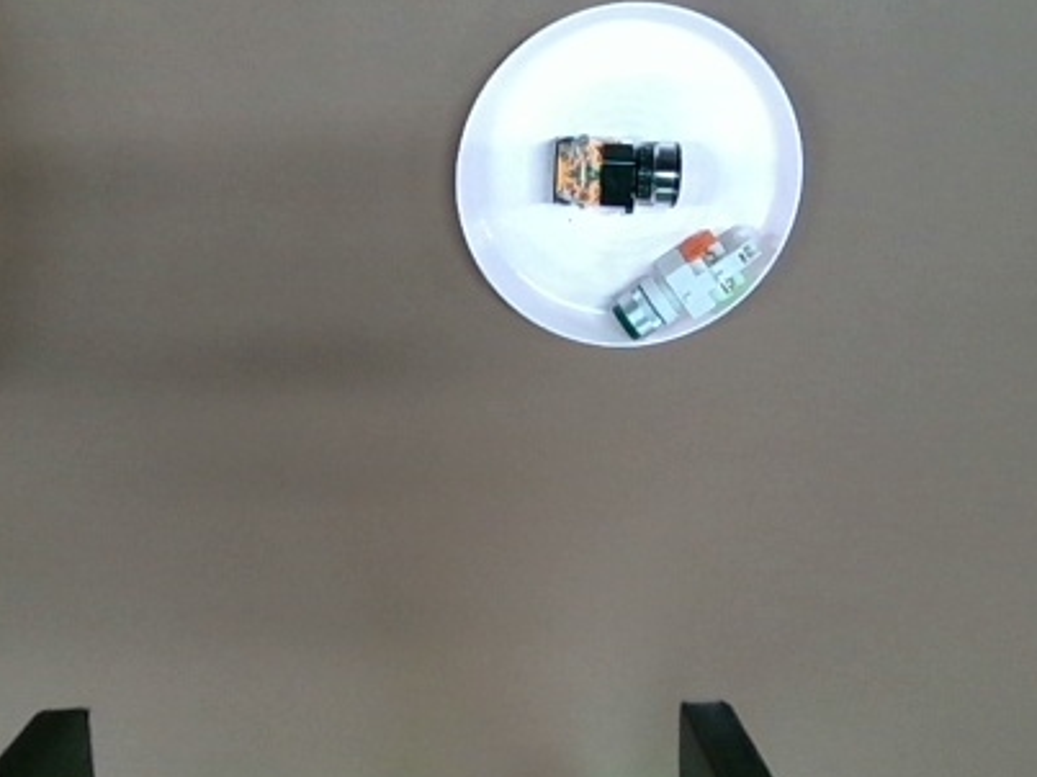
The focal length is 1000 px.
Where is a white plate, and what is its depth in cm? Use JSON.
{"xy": [642, 73], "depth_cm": 52.5}
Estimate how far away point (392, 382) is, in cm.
59.6
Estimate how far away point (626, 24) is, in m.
0.515
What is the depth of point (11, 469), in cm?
62.9
